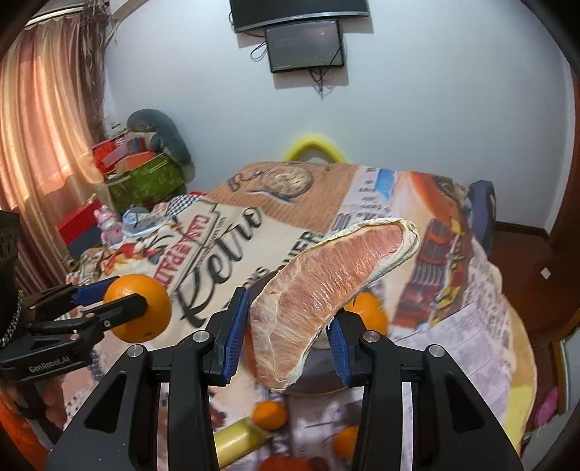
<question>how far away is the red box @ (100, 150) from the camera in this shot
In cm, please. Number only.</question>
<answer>114.5</answer>
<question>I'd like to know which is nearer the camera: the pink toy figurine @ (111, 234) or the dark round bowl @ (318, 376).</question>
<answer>dark round bowl</answer>
